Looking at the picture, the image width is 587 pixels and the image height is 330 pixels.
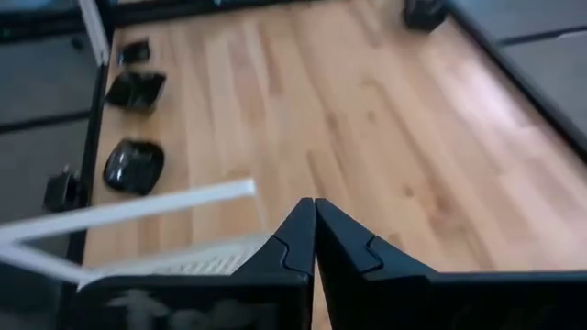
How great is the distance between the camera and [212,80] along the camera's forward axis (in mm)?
555

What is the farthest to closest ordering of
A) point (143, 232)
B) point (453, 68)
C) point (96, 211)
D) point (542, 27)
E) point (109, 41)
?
1. point (542, 27)
2. point (109, 41)
3. point (453, 68)
4. point (143, 232)
5. point (96, 211)

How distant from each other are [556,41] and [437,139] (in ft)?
7.283

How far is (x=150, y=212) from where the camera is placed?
0.249 meters

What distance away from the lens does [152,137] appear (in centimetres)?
48.4

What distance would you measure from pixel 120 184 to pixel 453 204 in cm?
46.2

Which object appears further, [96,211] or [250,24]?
[250,24]

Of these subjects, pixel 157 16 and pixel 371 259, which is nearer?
pixel 371 259

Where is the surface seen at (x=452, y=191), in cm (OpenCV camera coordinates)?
(23.0, 4.1, 42.6)

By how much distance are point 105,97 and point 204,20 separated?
280 millimetres

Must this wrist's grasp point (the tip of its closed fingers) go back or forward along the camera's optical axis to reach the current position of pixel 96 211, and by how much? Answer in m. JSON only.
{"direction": "forward", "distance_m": 0.137}

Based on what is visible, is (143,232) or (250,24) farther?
(250,24)

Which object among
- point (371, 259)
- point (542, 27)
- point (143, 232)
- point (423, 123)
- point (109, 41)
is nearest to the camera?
point (371, 259)

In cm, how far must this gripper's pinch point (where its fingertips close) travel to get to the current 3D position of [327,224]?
2.4

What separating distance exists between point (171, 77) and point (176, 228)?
0.305 metres

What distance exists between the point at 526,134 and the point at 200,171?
1.712ft

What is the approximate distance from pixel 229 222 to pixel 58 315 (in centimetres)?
21.8

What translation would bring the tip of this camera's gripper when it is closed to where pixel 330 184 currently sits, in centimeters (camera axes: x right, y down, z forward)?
(4.5, 1.3, 32.5)

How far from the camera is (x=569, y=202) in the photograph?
413mm

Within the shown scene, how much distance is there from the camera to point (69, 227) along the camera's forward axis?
241mm

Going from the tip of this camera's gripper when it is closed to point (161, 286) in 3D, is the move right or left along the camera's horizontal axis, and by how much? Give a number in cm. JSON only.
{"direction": "left", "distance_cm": 2.5}

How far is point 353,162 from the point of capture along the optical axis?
45.5 centimetres

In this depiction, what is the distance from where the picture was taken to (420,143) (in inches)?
18.58

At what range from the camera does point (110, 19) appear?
62.7cm

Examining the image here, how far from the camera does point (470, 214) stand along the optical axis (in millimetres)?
406

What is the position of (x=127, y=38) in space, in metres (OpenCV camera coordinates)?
(-0.348, -0.262, 0.627)

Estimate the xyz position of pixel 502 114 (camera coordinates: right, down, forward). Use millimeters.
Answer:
(356, -83, 502)
